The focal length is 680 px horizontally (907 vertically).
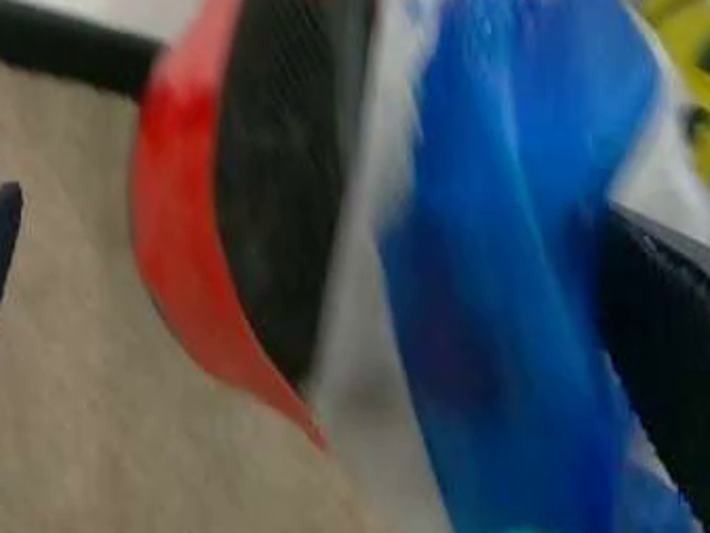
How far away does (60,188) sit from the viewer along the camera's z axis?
48.5 cm

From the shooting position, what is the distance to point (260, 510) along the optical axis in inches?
18.56

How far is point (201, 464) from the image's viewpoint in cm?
46.1

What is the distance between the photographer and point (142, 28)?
1.704 feet

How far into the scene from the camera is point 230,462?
0.47m

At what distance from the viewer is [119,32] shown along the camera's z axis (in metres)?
0.51
